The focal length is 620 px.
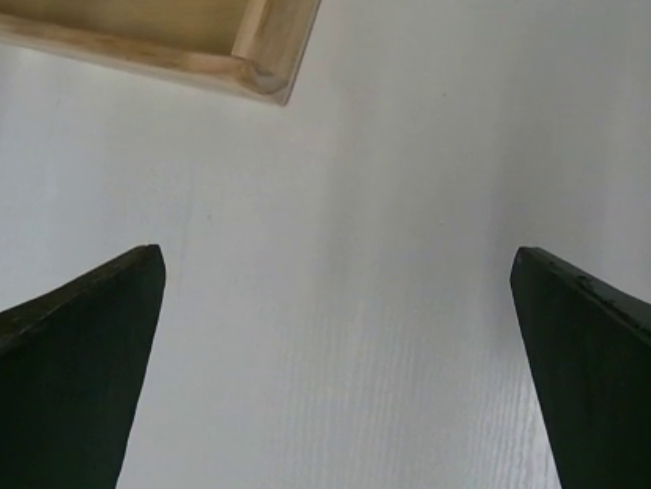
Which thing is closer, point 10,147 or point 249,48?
point 249,48

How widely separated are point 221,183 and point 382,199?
4.91 inches

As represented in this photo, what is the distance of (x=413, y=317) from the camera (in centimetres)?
36.9

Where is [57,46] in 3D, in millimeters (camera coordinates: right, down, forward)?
(-209, -153, 464)

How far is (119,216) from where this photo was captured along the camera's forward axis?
1.579 feet

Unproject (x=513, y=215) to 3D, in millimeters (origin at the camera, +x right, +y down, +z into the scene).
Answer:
(105, -17, 348)

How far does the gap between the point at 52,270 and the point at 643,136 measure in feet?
1.458

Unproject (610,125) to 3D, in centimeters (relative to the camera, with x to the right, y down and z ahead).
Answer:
(15.4, -6.5, 32.8)

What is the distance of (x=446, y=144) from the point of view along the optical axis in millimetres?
369

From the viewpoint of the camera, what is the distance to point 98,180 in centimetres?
49.5

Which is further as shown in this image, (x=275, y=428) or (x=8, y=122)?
(x=8, y=122)

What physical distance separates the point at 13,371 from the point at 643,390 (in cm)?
9.0

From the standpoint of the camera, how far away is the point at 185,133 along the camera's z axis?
0.461m

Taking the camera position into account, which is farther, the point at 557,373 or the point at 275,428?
the point at 275,428

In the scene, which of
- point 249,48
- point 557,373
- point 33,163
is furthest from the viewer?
point 33,163

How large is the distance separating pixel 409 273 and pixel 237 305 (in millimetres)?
125

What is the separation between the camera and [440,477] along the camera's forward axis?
35.4cm

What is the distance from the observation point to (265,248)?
41.9 cm

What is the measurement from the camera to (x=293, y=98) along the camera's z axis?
0.420 meters

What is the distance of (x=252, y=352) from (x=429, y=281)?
0.131 meters

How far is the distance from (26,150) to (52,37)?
0.128 meters

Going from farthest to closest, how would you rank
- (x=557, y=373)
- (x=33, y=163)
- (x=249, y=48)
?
(x=33, y=163) > (x=249, y=48) > (x=557, y=373)

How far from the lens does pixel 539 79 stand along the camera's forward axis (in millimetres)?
347
